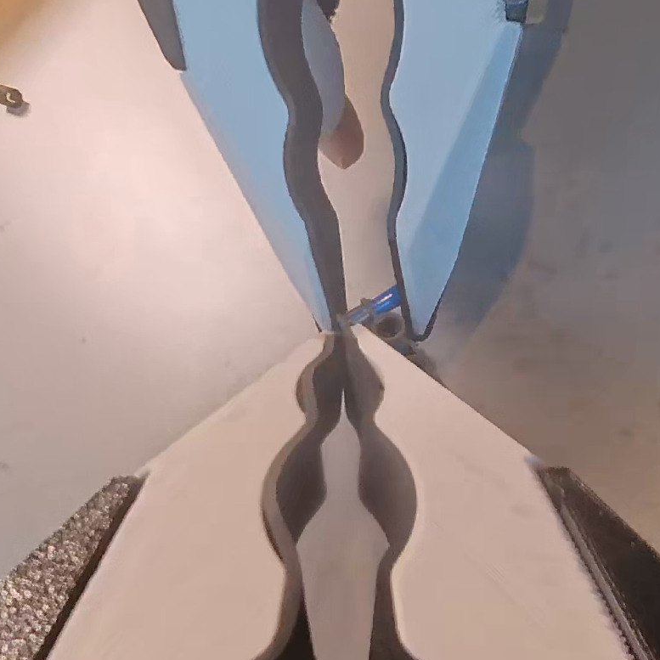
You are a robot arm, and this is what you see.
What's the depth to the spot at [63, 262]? 25 centimetres
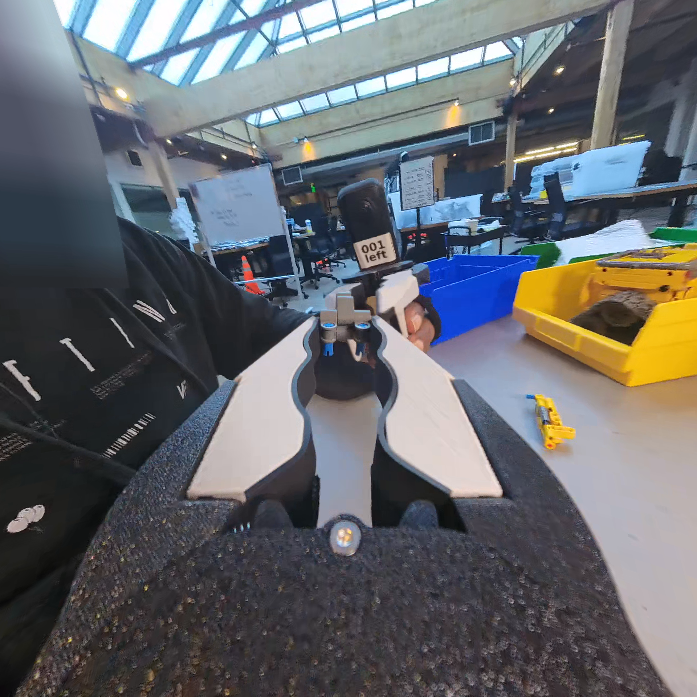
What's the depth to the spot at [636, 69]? 465 centimetres
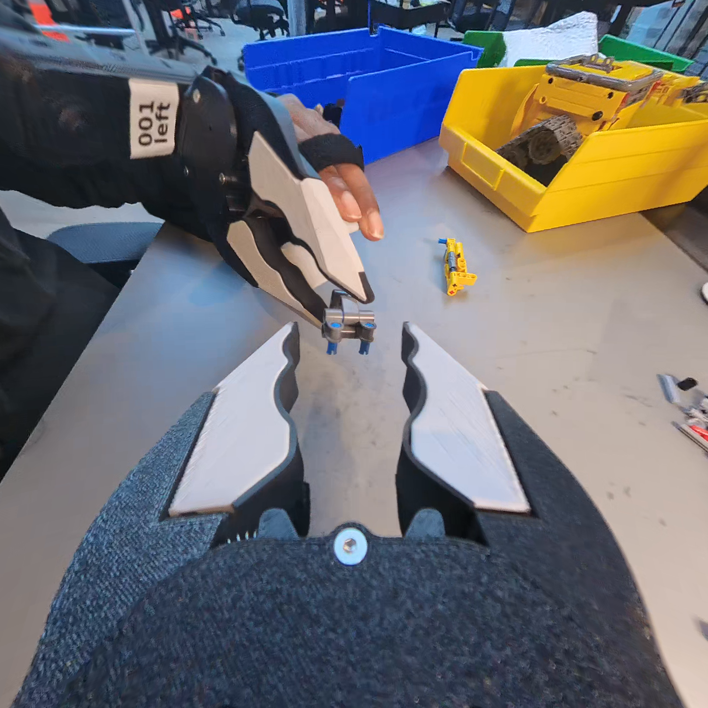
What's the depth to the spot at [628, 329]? 26 centimetres
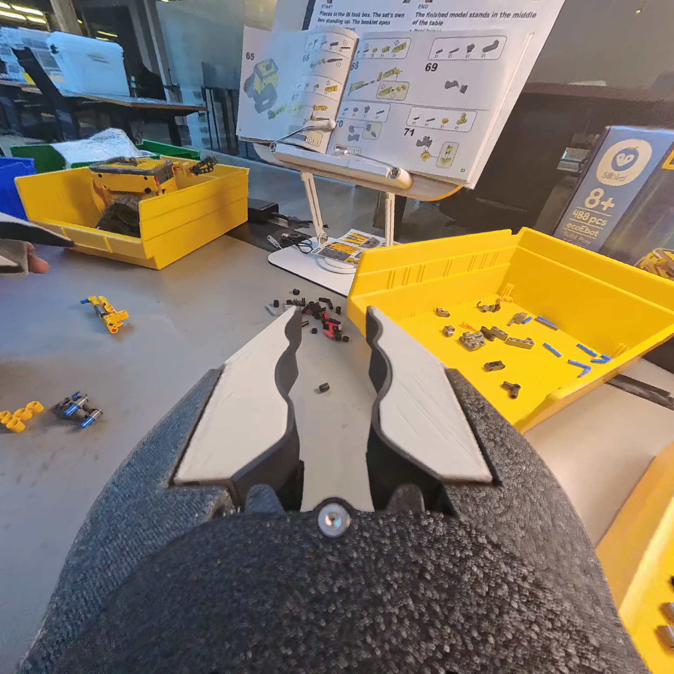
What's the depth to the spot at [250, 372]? 9 centimetres
